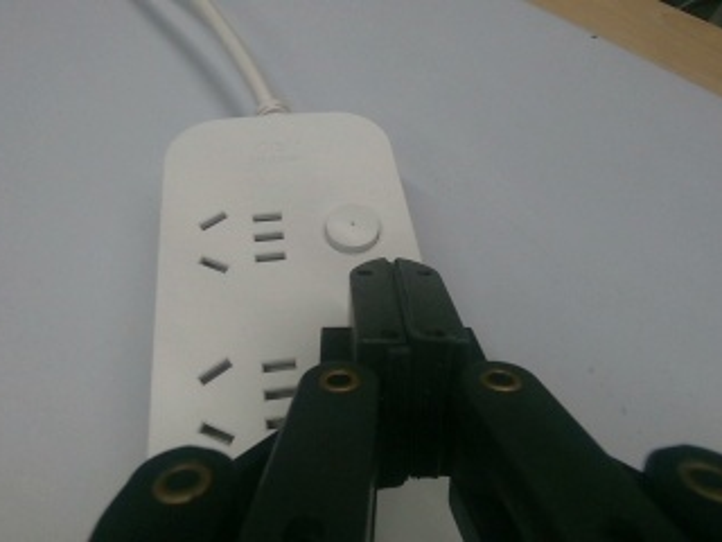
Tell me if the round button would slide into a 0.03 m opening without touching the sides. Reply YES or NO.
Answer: YES
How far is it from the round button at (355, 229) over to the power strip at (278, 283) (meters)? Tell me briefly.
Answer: Just about 0.025 m.
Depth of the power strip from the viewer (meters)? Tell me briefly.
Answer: About 0.119 m.
